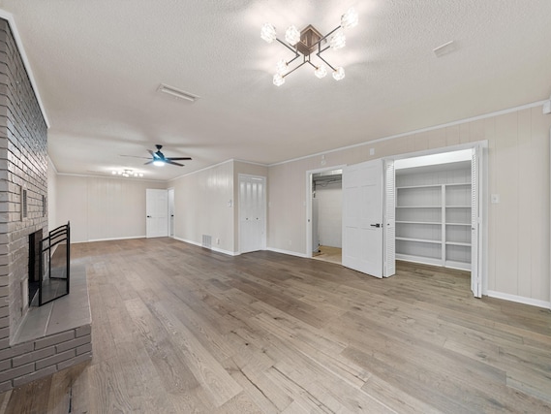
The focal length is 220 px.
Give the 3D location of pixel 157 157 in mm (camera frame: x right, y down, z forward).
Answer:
(-2359, -984, 4494)

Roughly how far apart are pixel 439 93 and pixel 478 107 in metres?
0.82

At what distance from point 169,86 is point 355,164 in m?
3.54

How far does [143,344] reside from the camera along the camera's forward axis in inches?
80.4

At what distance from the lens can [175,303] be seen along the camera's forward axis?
9.46 feet

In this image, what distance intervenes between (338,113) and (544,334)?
126 inches

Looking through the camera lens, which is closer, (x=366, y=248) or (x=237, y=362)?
(x=237, y=362)

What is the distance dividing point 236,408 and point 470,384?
5.27ft

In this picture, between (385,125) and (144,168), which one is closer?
(385,125)

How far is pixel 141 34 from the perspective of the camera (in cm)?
169

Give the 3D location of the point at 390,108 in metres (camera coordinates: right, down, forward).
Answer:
(1.50, -1.28, 2.92)

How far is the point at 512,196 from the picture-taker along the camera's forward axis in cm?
295

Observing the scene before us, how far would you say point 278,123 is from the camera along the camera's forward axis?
349 centimetres

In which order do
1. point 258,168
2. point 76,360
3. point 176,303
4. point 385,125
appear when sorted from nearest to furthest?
point 76,360 < point 176,303 < point 385,125 < point 258,168

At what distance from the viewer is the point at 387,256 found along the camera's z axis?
398 centimetres

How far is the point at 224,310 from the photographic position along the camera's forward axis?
8.81 ft

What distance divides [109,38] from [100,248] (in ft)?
23.0

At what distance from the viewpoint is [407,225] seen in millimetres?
5266

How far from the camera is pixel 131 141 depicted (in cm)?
428

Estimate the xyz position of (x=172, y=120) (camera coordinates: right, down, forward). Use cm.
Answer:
(-152, -127, 332)

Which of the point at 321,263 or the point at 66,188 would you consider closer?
the point at 321,263

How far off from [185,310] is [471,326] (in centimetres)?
313

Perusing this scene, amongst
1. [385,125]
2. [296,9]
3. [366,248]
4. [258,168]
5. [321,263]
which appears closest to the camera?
[296,9]
